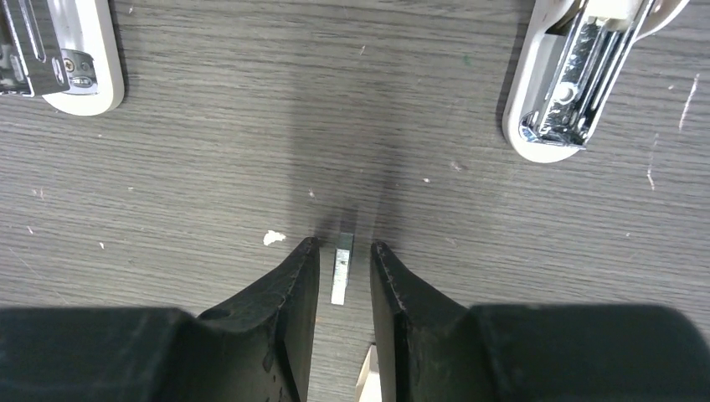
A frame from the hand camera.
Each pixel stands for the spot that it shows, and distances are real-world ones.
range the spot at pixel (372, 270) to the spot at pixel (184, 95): 9.3 cm.
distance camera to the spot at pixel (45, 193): 15.7 cm.
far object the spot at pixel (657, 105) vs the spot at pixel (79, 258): The spot at pixel (79, 258).
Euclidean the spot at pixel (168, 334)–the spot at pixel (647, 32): 12.6 cm.
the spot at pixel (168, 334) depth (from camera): 3.4 cm.
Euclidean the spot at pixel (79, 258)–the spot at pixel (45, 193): 3.3 cm.
